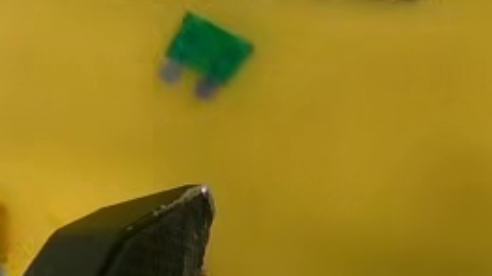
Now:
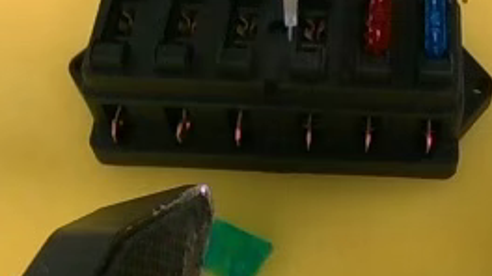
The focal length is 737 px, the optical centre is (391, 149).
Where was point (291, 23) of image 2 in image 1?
out of view
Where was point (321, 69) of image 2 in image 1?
out of view
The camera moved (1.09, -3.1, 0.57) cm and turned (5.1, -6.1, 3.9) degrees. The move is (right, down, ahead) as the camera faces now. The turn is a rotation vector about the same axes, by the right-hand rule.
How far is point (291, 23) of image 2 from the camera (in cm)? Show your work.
Same point in image 1: out of view, so can't triangulate
Depth ≈ 17.1 cm
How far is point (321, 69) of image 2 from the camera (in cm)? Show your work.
Same point in image 1: out of view, so can't triangulate
Depth ≈ 16.9 cm
